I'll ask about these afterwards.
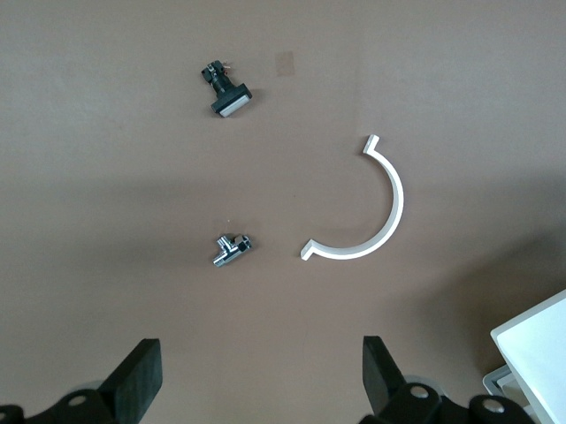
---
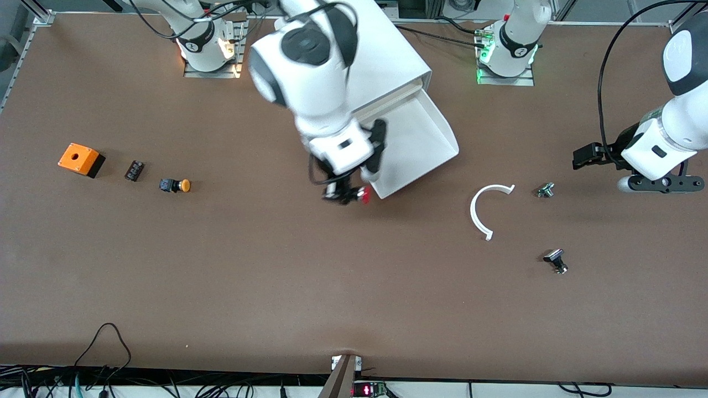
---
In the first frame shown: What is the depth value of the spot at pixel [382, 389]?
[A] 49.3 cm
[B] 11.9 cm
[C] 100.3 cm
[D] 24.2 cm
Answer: B
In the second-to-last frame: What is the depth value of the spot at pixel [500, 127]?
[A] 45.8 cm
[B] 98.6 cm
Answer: A
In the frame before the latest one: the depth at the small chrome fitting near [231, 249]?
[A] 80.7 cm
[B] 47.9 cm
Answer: B
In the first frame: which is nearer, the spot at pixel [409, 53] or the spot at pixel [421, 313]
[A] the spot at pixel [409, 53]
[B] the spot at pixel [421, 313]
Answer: A
